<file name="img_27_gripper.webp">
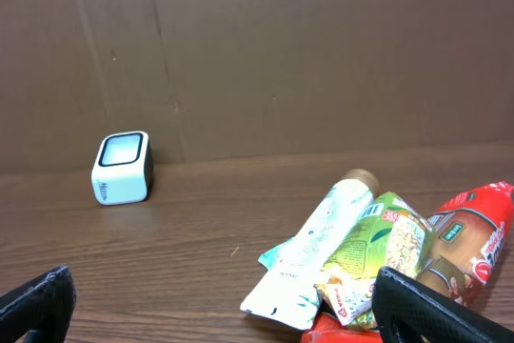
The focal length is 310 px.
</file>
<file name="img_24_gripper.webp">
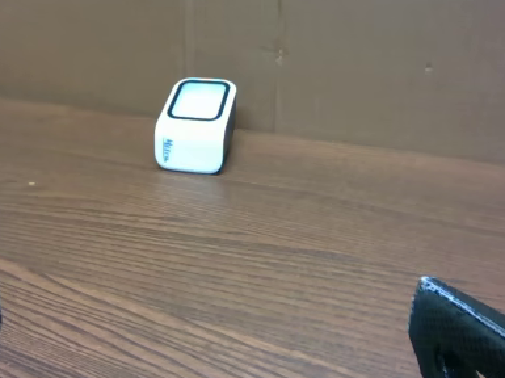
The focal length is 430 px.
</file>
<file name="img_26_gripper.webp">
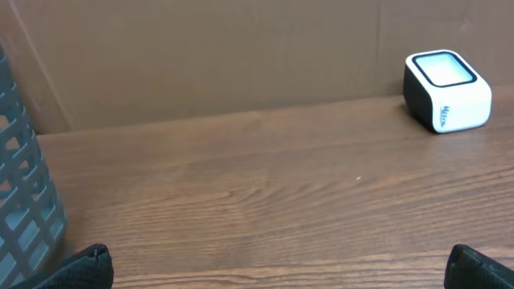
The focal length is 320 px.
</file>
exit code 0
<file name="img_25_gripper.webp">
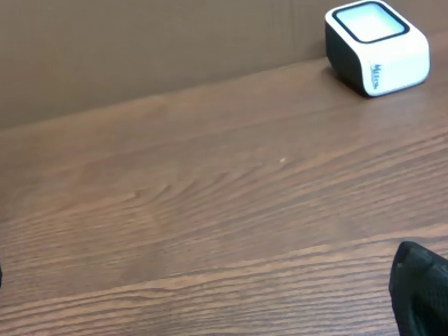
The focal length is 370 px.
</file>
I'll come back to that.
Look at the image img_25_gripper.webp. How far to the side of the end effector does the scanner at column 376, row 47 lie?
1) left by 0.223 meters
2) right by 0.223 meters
2
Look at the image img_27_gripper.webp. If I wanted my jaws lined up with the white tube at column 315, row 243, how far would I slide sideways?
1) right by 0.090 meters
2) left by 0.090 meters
1
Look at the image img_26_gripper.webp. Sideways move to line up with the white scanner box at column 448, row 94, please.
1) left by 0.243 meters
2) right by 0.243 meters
2
